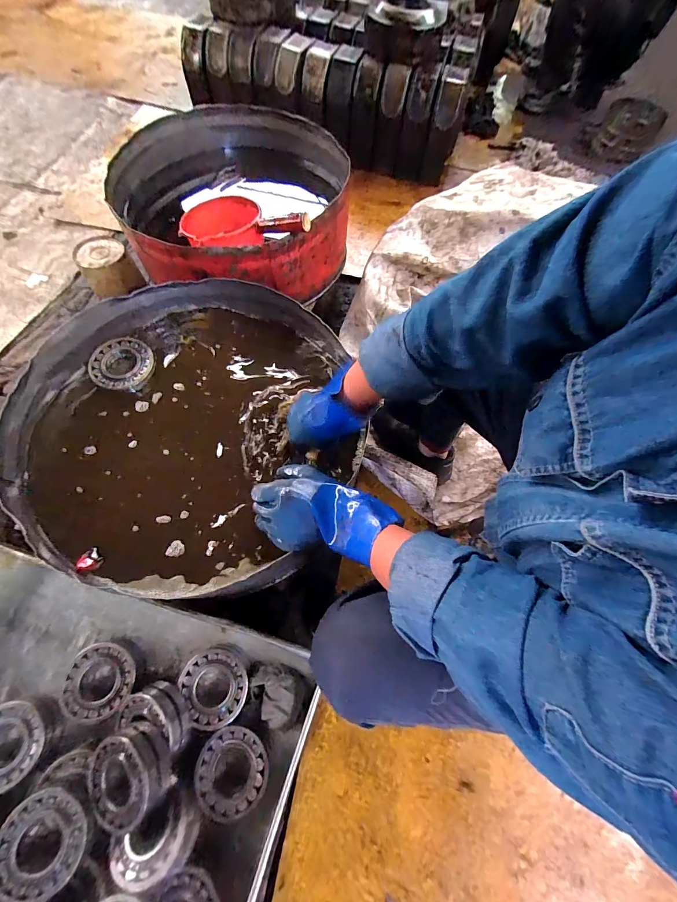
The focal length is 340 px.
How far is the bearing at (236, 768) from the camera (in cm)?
52.0
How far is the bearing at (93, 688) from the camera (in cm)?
56.7
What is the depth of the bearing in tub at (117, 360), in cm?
64.6
